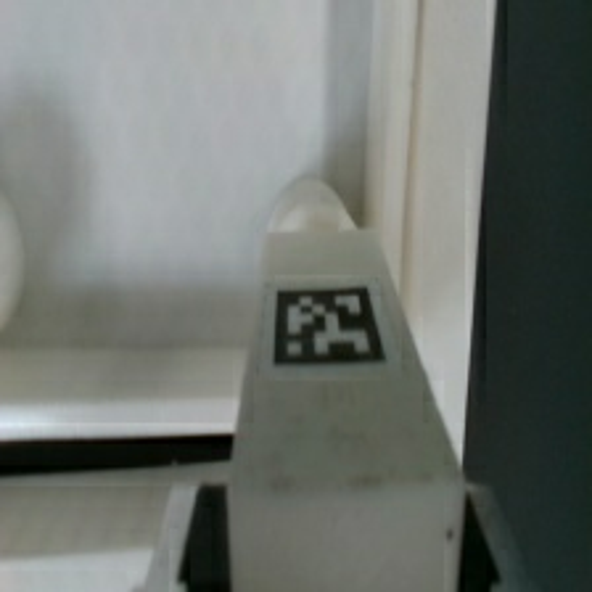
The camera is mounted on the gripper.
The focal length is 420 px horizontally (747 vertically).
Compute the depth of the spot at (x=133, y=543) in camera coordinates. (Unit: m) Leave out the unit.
0.143
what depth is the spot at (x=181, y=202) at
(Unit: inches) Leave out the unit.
5.6
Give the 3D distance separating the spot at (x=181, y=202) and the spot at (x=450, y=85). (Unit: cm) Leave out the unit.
8.8
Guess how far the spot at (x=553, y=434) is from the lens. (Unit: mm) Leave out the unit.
171
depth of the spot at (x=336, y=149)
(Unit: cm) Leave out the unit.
14.4
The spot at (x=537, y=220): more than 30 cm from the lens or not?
No
